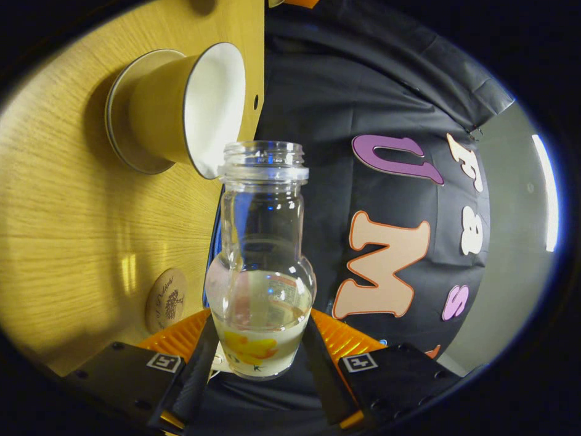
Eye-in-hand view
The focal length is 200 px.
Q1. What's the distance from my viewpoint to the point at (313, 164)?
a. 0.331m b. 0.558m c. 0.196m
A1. b

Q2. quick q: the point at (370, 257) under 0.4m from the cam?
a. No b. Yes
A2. a

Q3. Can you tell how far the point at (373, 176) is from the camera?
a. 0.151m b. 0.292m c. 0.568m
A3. c

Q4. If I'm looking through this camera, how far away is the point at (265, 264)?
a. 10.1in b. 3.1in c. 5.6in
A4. b

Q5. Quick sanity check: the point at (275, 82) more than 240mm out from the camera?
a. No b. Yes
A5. b

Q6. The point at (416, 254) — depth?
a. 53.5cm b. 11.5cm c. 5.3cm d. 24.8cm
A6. a

